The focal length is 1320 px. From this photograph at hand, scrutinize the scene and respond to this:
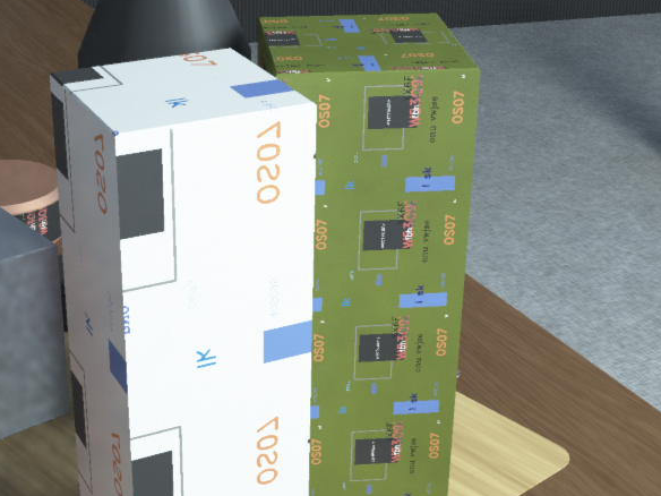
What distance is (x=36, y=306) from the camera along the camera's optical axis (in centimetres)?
61.7

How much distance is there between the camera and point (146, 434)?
1.493 ft

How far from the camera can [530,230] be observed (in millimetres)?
2434

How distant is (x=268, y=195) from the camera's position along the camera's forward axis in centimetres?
44.0

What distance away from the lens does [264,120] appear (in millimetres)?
428

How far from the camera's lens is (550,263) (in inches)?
91.07

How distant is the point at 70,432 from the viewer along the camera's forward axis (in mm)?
638

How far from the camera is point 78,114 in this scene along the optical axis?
0.436 metres

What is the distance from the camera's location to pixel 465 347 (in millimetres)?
725

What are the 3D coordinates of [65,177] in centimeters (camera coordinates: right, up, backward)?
(-9.4, 2.5, -46.5)

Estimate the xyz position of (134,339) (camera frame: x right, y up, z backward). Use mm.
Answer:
(-65, -30, -437)

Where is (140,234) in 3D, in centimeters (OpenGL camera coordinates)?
(-6.1, 0.4, -42.3)

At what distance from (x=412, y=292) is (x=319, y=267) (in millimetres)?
41

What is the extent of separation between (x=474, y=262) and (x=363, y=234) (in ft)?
5.895
